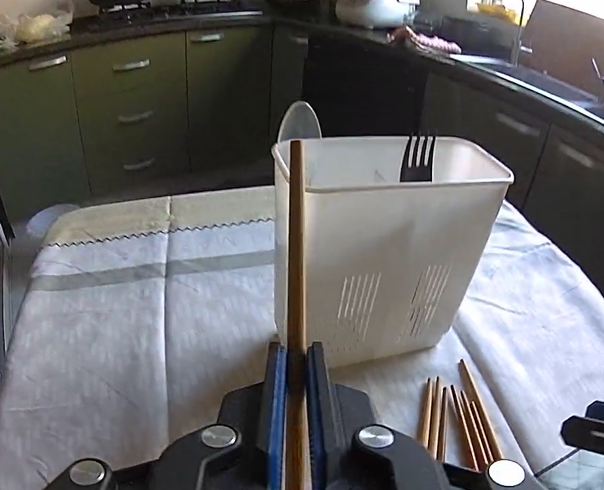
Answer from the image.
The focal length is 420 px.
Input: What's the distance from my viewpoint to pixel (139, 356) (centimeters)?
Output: 30.0 centimeters.
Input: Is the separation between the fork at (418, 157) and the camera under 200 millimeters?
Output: No.
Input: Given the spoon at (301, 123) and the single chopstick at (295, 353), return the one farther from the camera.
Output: The spoon.
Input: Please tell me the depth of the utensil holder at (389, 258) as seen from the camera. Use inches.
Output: 9.6 inches.
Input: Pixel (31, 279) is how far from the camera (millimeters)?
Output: 354 millimeters.
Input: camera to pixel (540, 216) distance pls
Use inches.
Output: 35.7 inches.
